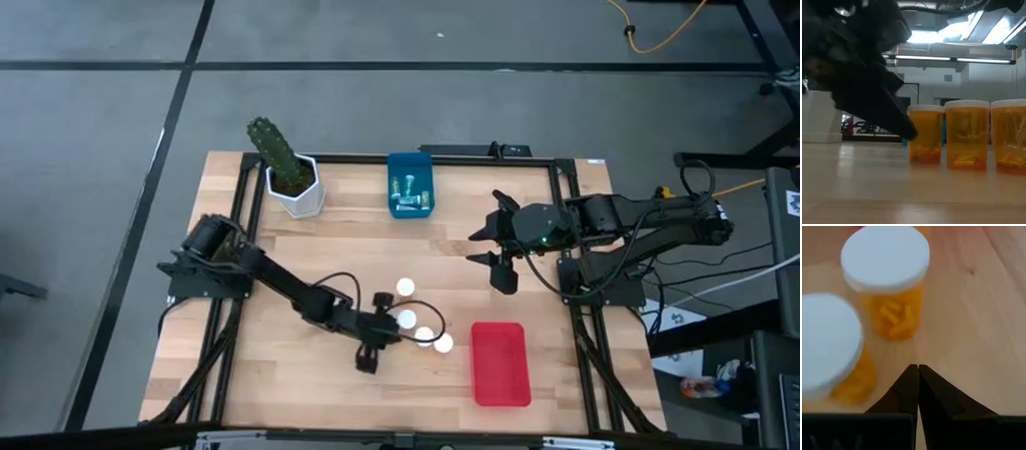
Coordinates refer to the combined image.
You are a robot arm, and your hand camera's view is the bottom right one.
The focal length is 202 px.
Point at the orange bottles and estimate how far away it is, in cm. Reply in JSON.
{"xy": [807, 347], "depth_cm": 7.9}
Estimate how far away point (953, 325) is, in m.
0.159
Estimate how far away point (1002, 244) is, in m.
0.197
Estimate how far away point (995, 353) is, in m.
0.147
